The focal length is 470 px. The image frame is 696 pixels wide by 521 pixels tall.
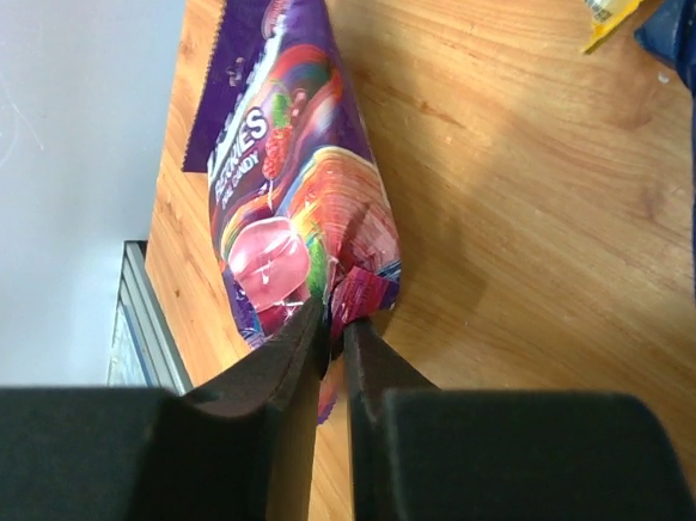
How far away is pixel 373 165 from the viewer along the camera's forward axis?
5.72 inches

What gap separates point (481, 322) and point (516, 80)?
0.07m

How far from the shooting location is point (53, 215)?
17.06 inches

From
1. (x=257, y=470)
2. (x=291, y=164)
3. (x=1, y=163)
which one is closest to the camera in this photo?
(x=257, y=470)

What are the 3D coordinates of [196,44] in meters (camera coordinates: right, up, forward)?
(-0.103, 0.147, 0.313)

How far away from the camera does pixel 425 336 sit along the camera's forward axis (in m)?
0.15

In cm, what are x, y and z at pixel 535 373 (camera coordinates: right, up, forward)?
(5.0, -3.0, 12.4)

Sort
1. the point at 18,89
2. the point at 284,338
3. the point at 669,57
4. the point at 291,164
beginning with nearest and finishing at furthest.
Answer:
the point at 669,57, the point at 284,338, the point at 291,164, the point at 18,89

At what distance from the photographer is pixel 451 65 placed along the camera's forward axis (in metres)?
0.14

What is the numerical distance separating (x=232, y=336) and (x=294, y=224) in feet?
0.49

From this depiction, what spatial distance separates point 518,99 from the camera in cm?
12.3

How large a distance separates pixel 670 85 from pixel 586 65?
0.02m

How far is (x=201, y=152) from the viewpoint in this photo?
9.22 inches

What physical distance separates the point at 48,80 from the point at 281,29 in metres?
0.30

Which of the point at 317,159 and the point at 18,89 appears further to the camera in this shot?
the point at 18,89

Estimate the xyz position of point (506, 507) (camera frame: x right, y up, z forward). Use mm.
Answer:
(10, -15, 29)

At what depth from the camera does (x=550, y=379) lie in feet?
0.40

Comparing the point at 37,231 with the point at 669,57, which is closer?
the point at 669,57

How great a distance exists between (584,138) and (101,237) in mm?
474

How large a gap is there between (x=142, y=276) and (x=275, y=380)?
41.4cm

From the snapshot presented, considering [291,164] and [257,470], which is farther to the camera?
[291,164]

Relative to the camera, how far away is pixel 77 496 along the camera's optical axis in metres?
0.03

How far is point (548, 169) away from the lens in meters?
0.12
